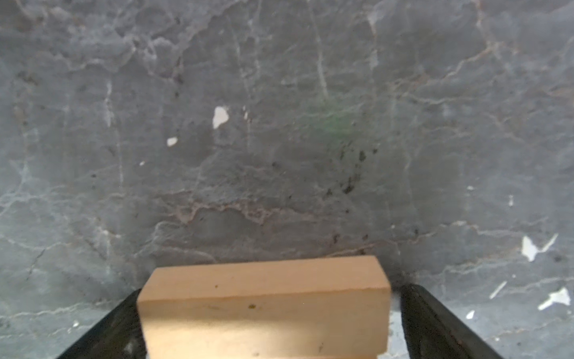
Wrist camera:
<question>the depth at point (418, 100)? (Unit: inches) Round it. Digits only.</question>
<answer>3</answer>
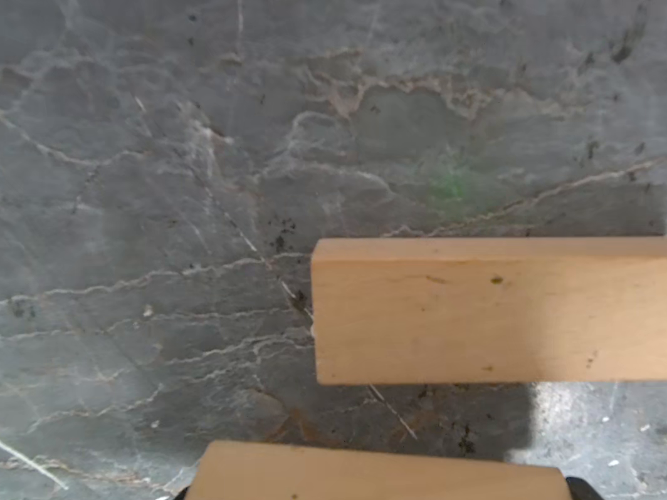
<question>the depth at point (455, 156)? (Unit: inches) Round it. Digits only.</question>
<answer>3</answer>
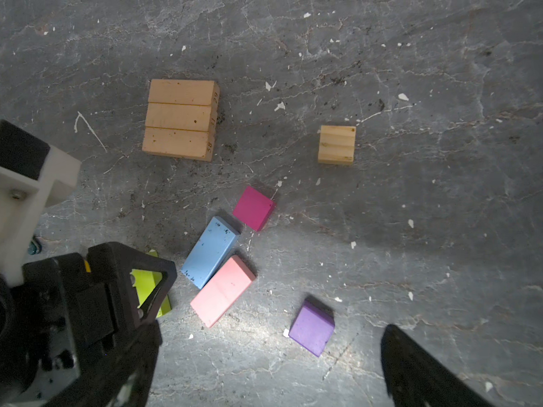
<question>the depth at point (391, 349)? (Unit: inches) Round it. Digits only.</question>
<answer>3</answer>
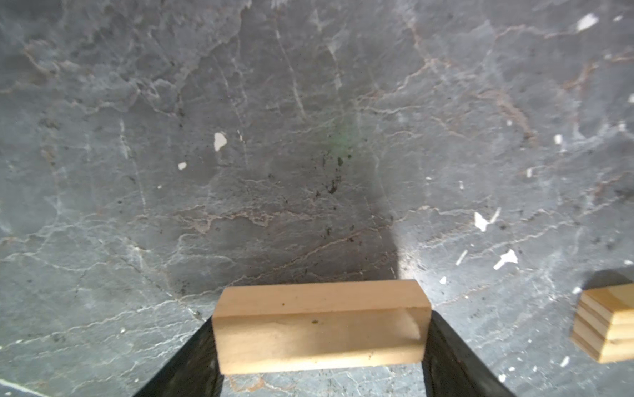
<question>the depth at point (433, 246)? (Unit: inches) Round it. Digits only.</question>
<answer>4</answer>
